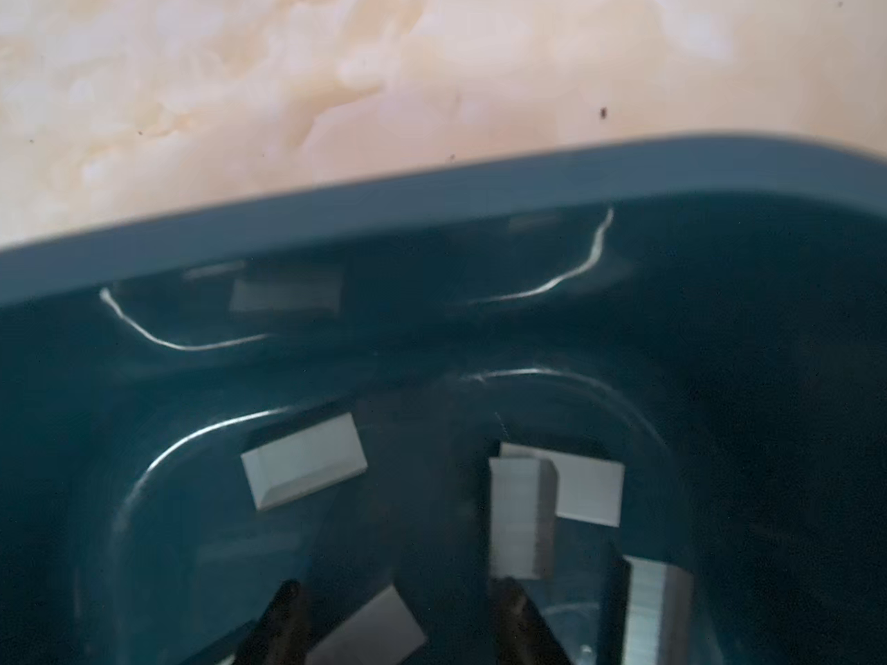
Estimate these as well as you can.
With the gripper at the image centre, which of its sides is less likely to bump the staples, left or right? Return JSON. Answer: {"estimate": "right"}
If I poke the staples on its right side, will it slide toward the centre of the photo? Return JSON. Answer: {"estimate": "no"}
